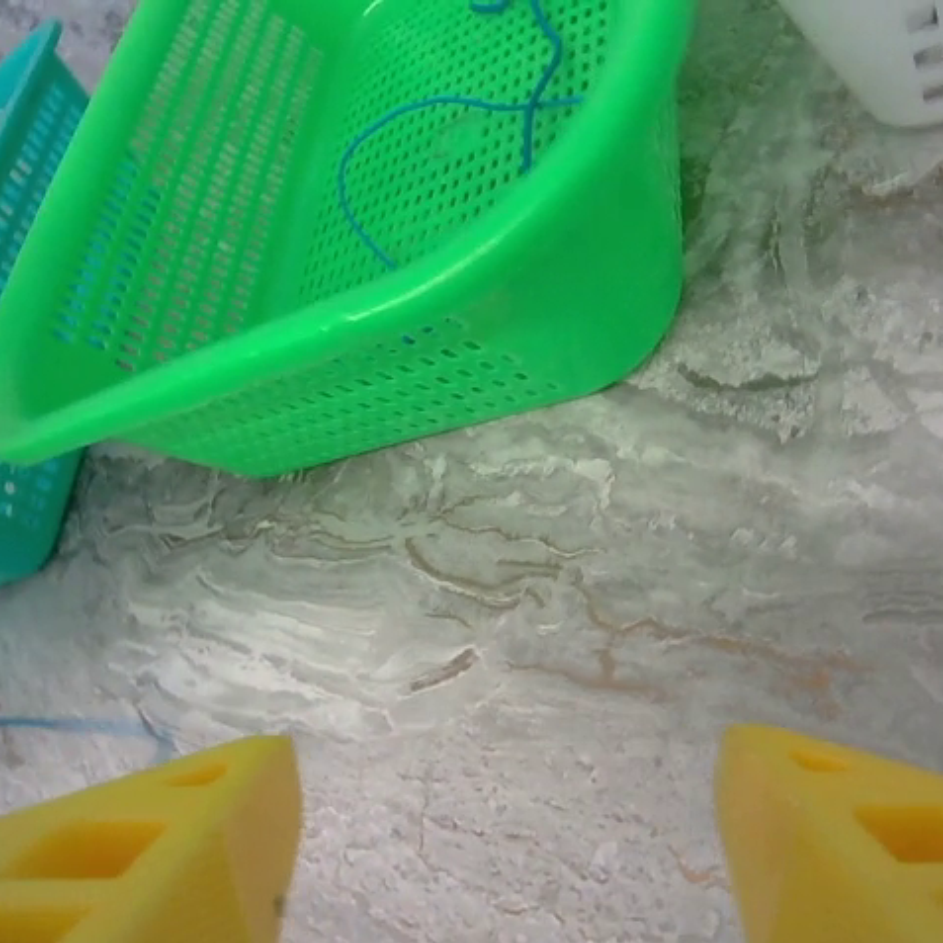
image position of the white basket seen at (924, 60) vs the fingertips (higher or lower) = higher
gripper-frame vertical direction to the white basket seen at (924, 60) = up
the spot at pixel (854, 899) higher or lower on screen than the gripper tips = lower
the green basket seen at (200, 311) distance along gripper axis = 264 millimetres
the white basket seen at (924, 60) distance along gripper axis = 136 millimetres
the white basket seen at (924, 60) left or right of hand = right
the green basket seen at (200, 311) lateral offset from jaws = 129 millimetres left
